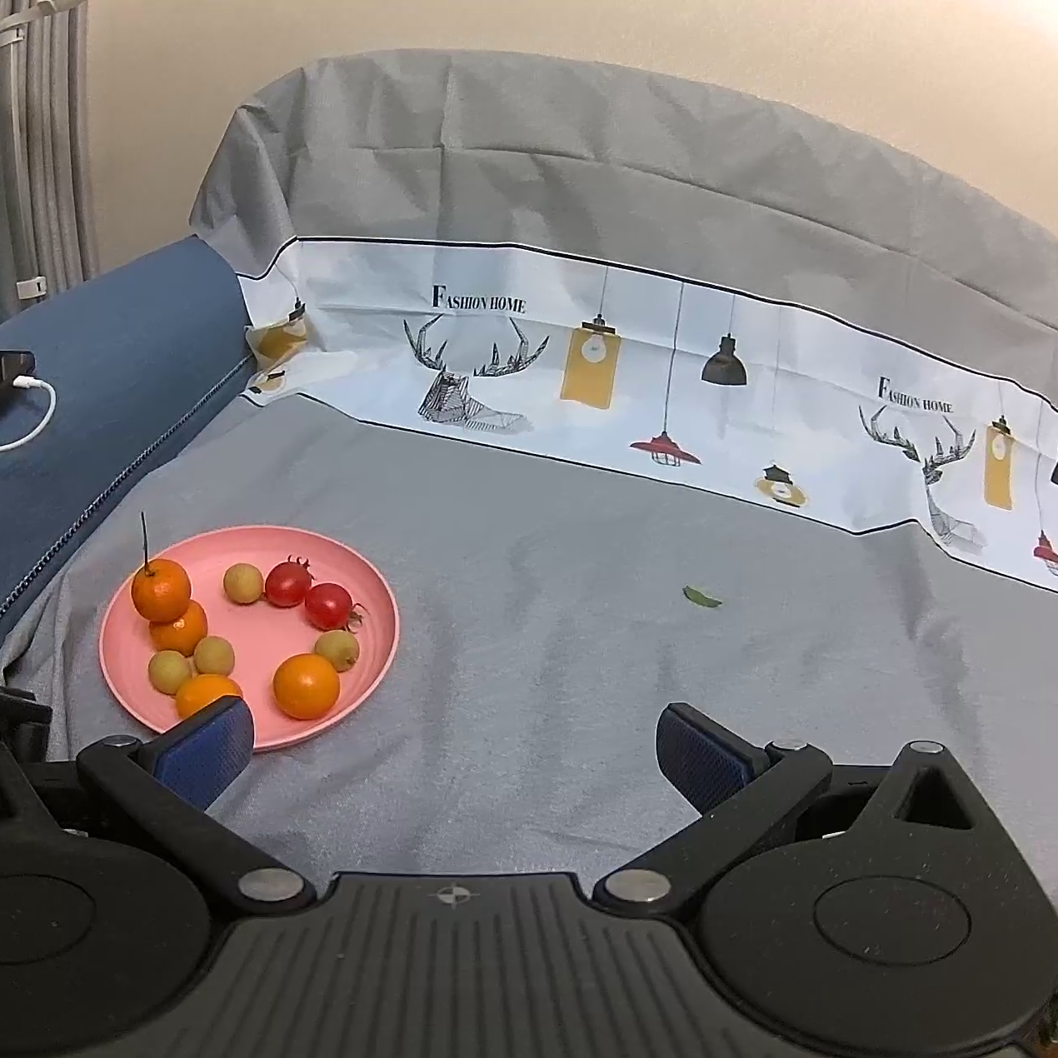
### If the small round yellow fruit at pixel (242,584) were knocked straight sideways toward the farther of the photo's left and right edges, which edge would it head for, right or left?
right

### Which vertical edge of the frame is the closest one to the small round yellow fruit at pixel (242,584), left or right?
left

